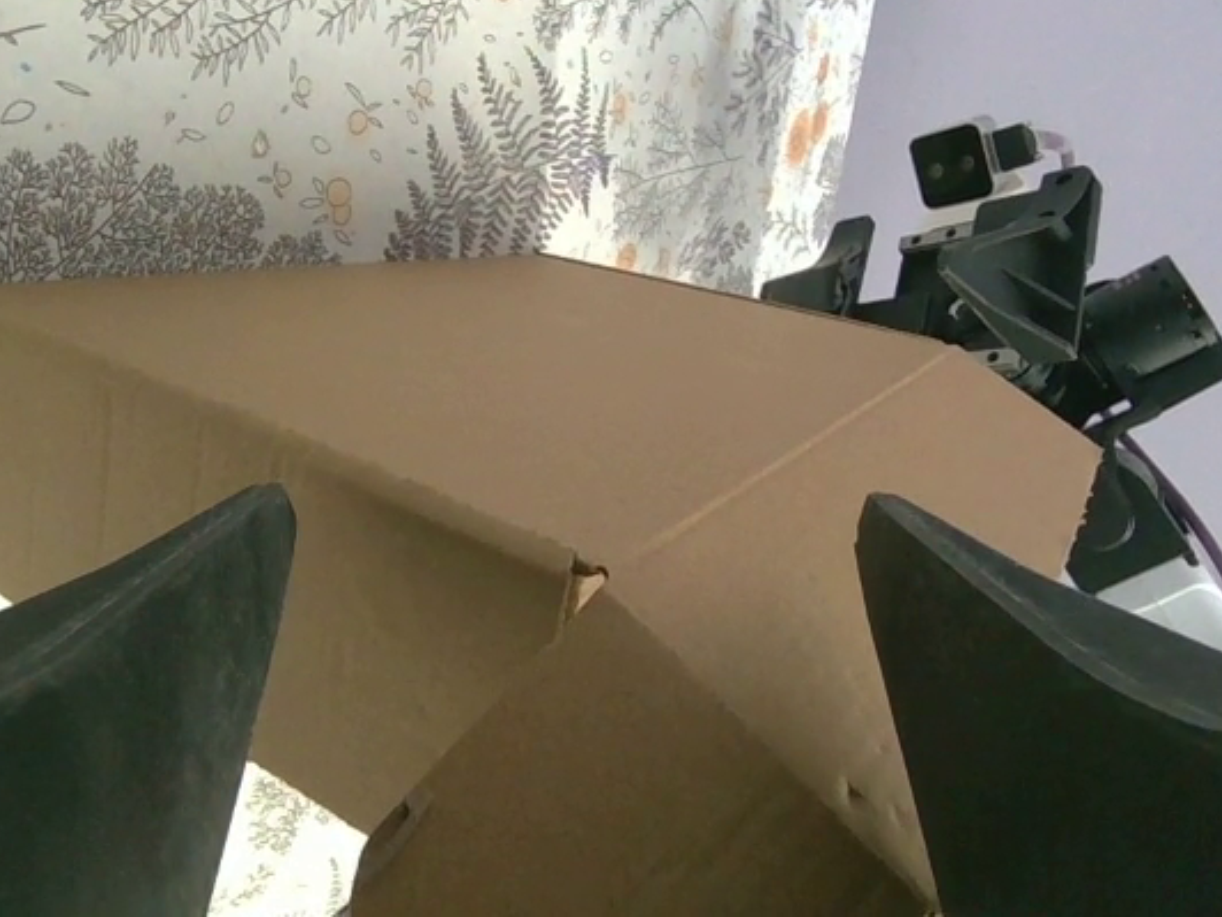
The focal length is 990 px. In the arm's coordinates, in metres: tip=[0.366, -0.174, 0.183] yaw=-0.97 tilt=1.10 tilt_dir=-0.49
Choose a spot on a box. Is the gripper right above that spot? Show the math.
Box: pixel (577, 444)
Where the gripper would land: (487, 471)
Offset right in the picture ≈ 0.028 m
Offset up in the picture ≈ -0.010 m (measured parallel to the ground, though from here the point appears above the landing spot)
Picture right, in the arm's axes = (cos(yaw), sin(yaw)) = (cos(-0.97), sin(-0.97)) = (0.565, -0.825)
Picture up, in the arm's axes = (-sin(yaw), cos(yaw)) = (0.825, 0.565)
Move = offset right × picture right + offset up × picture up = 0.028 × (0.565, -0.825) + (-0.010) × (0.825, 0.565) = (0.008, -0.029) m
New position = tip + move = (0.366, -0.174) + (0.008, -0.029) = (0.374, -0.203) m
Distance to move = √(0.008² + (-0.029)²) = 0.030 m
Lined up (within 0.02 m)? 0.030 ≥ 0.02, so no
